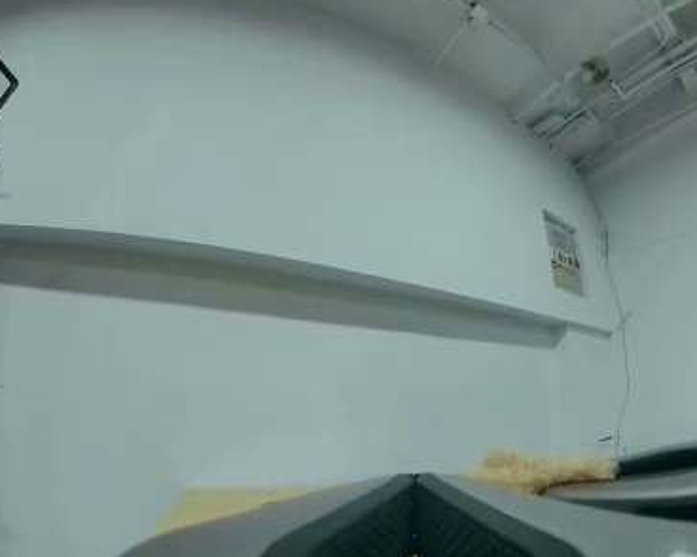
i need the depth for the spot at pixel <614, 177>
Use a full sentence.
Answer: As far as I can tell, the spot at pixel <614, 177> is 1750 mm from the camera.
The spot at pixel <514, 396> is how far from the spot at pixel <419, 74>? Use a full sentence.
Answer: The spot at pixel <514, 396> lies at a distance from the spot at pixel <419, 74> of about 1892 mm.
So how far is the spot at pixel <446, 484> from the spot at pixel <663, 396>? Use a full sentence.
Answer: The straight-line distance between the spot at pixel <446, 484> and the spot at pixel <663, 396> is 2288 mm.
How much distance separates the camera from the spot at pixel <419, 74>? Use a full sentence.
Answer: The spot at pixel <419, 74> has a depth from the camera of 1529 mm.
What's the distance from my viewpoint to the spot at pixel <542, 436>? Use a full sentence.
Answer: The distance from the camera to the spot at pixel <542, 436> is 1162 mm.
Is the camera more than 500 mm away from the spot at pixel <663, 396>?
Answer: Yep
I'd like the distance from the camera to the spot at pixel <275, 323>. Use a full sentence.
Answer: The distance between the lens and the spot at pixel <275, 323> is 984 mm.
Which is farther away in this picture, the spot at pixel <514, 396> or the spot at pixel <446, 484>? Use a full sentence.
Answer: Of the spot at pixel <514, 396> and the spot at pixel <446, 484>, the camera is farther from the spot at pixel <514, 396>.
